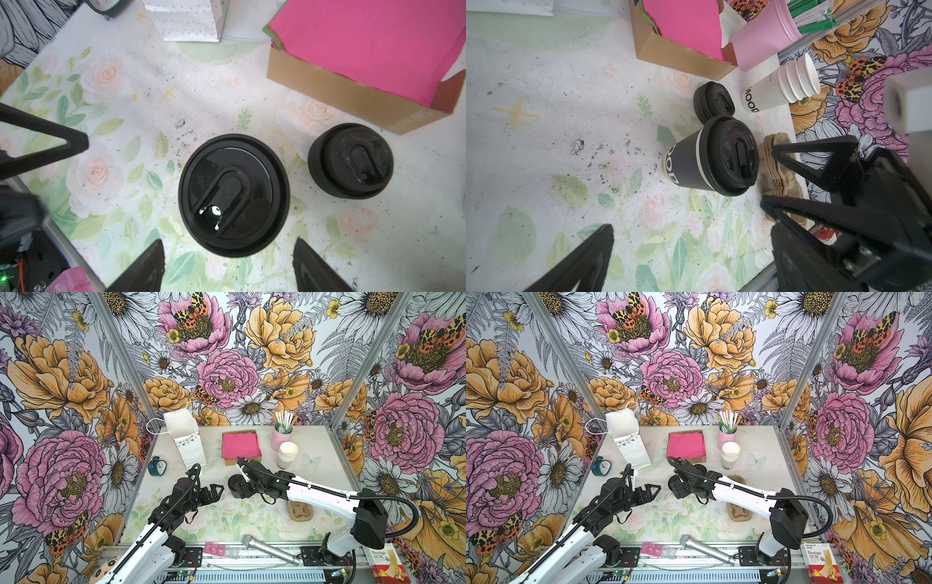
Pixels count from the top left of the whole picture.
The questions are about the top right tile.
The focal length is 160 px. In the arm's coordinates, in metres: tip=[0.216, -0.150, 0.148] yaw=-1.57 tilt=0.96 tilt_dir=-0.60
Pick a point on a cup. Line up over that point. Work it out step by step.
Cup: pixel (685, 167)
Where the gripper would land: (622, 210)
Offset right in the picture ≈ 0.046 m
Offset up in the picture ≈ 0.048 m
Picture right, in the arm's axes = (cos(yaw), sin(yaw)) = (cos(-1.57), sin(-1.57)) = (0.001, -1.000)
Picture up, in the arm's axes = (-sin(yaw), cos(yaw)) = (1.000, 0.001)
Move = offset right × picture right + offset up × picture up = 0.046 × (0.001, -1.000) + 0.048 × (1.000, 0.001) = (0.048, -0.046) m
Goal = tip + move = (0.216, -0.150) + (0.048, -0.046) = (0.264, -0.196) m
Distance to move = √(0.048² + (-0.046)²) = 0.066 m
Lined up already (within 0.02 m)? 0.066 ≥ 0.02, so no
